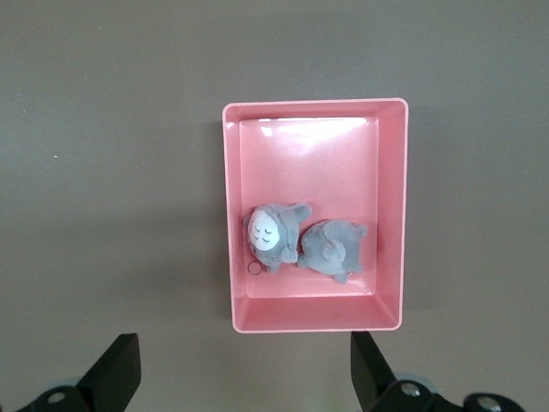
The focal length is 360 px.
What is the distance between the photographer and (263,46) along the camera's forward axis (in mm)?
546

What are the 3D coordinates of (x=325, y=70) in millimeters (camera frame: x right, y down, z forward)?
(78, -207, 551)

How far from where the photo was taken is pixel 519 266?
1.955 feet

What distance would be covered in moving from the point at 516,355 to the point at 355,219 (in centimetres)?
37.6

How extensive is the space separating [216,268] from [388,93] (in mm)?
394

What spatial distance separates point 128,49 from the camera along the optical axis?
1.799 feet

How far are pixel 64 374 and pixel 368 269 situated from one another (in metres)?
0.575

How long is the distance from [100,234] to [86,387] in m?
0.536

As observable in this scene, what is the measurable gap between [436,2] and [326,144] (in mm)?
263

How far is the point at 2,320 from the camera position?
2.041 ft

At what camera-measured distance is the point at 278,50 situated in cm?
54.7

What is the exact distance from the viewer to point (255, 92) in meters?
0.557

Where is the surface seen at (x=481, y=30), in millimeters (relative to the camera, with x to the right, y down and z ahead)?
(311, -264, 539)

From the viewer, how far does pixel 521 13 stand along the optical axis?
0.535m

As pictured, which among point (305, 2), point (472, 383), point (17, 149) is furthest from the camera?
point (472, 383)

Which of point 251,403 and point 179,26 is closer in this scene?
point 179,26

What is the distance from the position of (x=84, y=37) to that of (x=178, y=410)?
0.654 m

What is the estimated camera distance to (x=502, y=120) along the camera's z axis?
559 millimetres

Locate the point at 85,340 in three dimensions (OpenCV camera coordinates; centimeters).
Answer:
(-33.6, 23.9, 62.6)

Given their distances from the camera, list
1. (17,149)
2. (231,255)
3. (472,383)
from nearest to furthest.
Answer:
1. (231,255)
2. (17,149)
3. (472,383)

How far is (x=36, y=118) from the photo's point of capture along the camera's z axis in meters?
0.566

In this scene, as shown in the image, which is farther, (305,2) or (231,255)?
(305,2)
